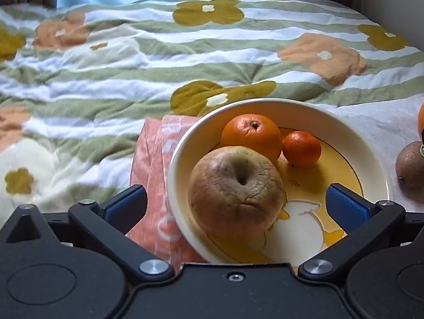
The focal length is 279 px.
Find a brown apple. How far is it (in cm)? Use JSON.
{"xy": [235, 192], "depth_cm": 17.6}
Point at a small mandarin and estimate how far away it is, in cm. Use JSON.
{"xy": [301, 148], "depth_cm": 25.3}
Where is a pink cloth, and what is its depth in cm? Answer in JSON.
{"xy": [152, 159], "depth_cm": 26.2}
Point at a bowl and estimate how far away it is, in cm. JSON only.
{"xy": [373, 159], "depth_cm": 24.6}
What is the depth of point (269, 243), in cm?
20.9
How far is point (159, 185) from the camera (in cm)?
23.8
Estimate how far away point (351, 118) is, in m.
0.336
